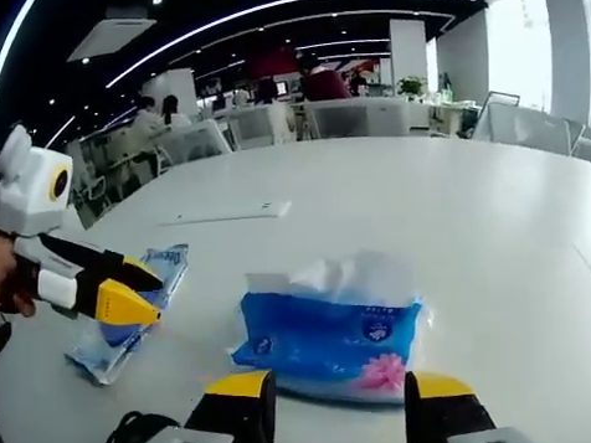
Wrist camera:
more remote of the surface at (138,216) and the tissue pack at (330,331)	The surface at (138,216).
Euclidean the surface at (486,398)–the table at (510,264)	18.9 cm.
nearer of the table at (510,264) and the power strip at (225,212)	The table.
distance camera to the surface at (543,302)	17.8 cm.
